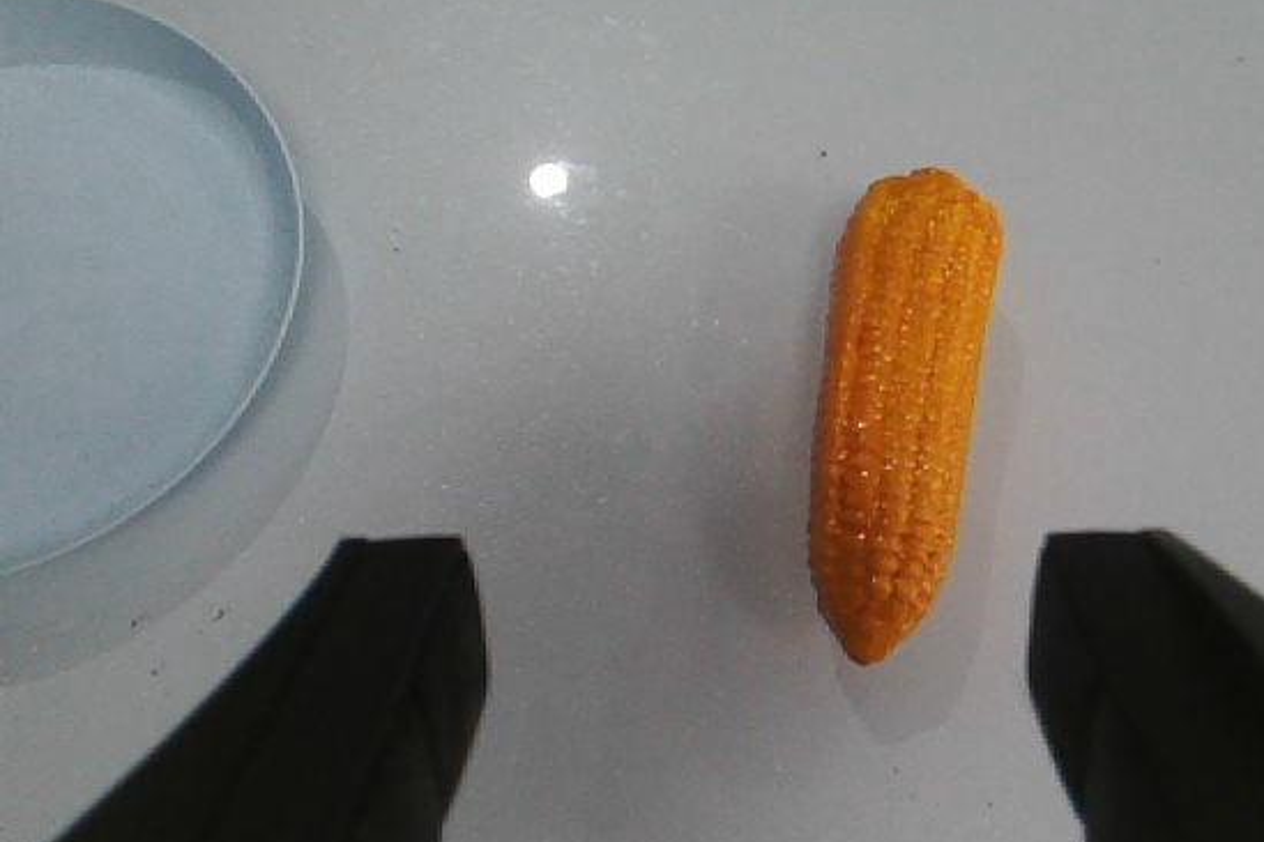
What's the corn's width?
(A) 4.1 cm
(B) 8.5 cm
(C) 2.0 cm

(A) 4.1 cm

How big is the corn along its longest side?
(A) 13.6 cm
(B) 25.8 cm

(A) 13.6 cm

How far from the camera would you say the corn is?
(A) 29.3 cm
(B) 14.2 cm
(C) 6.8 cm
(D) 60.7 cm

(A) 29.3 cm

